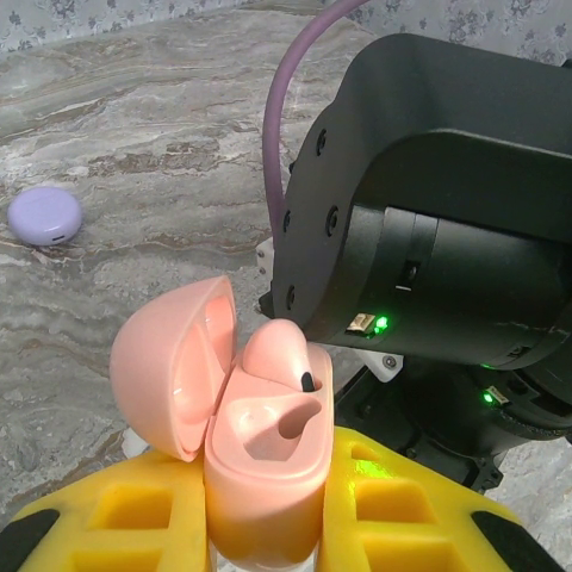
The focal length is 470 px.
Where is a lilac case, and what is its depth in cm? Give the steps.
Pixel: (44, 213)
Edges: (7, 216), (81, 216)
Size in pixels = 81 - 7 = 74 px
Physical size: about 4.8 cm
Depth = focal length * physical size / size in pixels = 470 * 4.8 / 74 = 30.5 cm
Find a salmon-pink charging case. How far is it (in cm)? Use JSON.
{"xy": [254, 405], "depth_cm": 8.1}
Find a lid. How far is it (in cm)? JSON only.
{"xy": [172, 356], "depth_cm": 6.8}
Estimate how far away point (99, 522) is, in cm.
6.2
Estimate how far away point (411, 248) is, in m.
0.092
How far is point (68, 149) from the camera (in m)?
0.399
